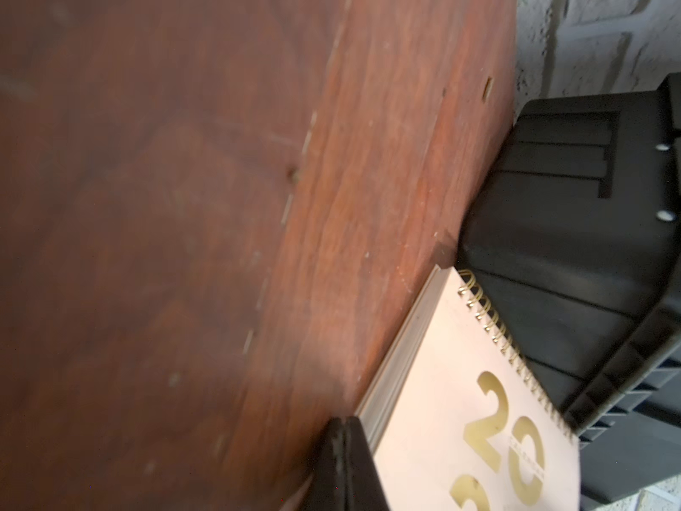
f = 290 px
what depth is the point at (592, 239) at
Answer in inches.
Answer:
5.4 in
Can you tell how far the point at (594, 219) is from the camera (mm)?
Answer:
145 mm
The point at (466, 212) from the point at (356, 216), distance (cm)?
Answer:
12.3 cm
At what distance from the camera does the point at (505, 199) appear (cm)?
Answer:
17.4 cm
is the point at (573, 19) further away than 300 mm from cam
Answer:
no
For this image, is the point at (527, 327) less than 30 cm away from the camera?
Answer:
yes
